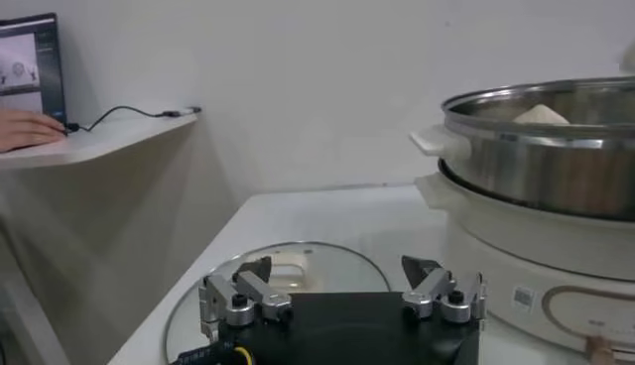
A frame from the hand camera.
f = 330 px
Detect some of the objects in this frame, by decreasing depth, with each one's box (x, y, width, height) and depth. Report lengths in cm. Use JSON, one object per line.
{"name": "black laptop", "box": [0, 13, 66, 111], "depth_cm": 74.3}
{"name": "black usb cable", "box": [66, 105, 135, 28], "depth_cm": 65.5}
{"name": "glass pot lid", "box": [164, 242, 227, 121], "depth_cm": 40.0}
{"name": "white electric cooker", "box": [416, 173, 219, 188], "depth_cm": 28.3}
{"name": "stainless steel steamer pot", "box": [411, 77, 224, 144], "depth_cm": 24.1}

